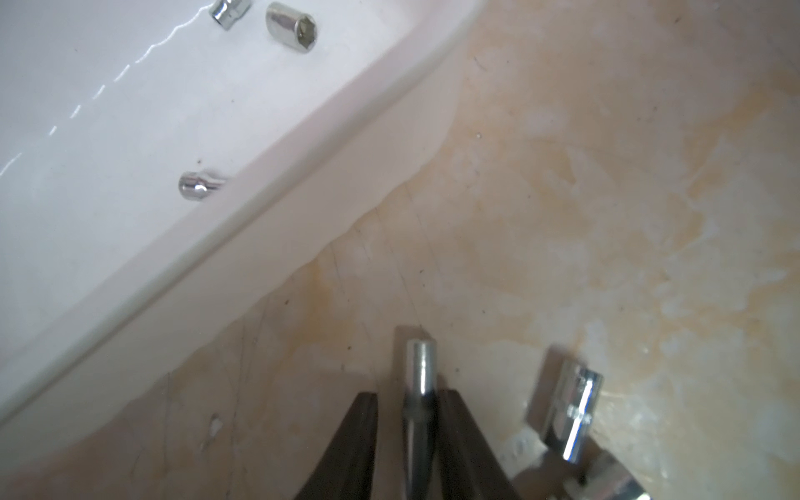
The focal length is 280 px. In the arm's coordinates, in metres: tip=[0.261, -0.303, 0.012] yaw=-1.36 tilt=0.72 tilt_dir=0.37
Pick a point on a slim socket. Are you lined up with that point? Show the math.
Slim socket: at (419, 368)
Going straight down, the gripper lands at: (404, 405)
Offset right in the picture ≈ 0.006 m
Offset up in the picture ≈ 0.012 m
Picture right, in the arm's axes = (cos(yaw), sin(yaw)) = (cos(-1.36), sin(-1.36)) = (0.209, -0.978)
Picture up, in the arm's axes = (-sin(yaw), cos(yaw)) = (0.978, 0.209)
Move = offset right × picture right + offset up × picture up = 0.006 × (0.209, -0.978) + 0.012 × (0.978, 0.209) = (0.013, -0.003) m
Goal = tip + move = (0.261, -0.303) + (0.013, -0.003) = (0.274, -0.306) m
Length of the move = √(0.013² + (-0.003)²) = 0.013 m
Lined up (within 0.02 m)? 0.013 < 0.02, so yes
